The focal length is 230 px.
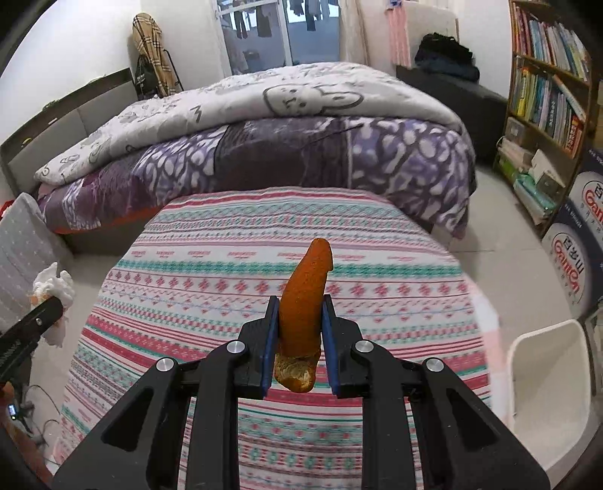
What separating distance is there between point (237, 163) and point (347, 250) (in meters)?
0.274

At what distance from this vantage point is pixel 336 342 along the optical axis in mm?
78

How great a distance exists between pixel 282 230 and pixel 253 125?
26.2 centimetres

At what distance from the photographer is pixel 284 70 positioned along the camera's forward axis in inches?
41.03

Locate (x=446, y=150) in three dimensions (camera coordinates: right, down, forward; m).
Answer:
(0.278, -0.184, 0.356)

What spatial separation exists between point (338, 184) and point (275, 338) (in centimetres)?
36.8

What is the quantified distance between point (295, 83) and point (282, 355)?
0.550 metres

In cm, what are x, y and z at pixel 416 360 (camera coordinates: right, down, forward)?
(11.8, 11.8, 19.9)

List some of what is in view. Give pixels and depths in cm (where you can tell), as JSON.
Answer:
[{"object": "white bin", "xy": [547, 377]}, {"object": "orange peel strip", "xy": [305, 294], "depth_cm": 10.5}, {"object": "mat", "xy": [226, 302], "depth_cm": 27.3}]

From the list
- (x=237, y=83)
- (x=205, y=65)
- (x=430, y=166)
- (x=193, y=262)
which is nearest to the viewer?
(x=193, y=262)

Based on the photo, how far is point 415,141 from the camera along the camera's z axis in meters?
0.367

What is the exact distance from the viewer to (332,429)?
0.167 m

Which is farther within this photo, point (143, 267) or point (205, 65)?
point (205, 65)

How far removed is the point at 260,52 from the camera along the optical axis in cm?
173.2

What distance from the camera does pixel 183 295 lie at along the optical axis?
285mm

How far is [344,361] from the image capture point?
0.070 metres

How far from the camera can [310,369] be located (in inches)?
3.95

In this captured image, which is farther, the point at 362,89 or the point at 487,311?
the point at 362,89
